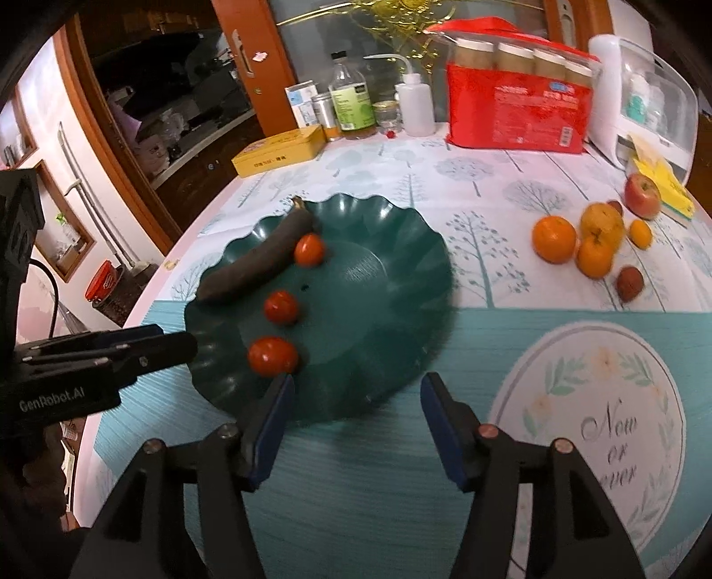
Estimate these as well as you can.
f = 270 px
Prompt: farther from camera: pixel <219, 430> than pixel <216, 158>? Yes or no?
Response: No

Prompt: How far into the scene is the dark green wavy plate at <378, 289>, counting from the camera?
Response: 218 millimeters

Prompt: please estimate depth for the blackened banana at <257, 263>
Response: 238 millimeters

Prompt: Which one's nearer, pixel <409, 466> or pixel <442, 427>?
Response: Pixel <442, 427>

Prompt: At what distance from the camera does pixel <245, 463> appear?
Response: 65 millimeters

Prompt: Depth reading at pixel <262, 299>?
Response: 240 millimeters

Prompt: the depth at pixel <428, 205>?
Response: 284 millimeters

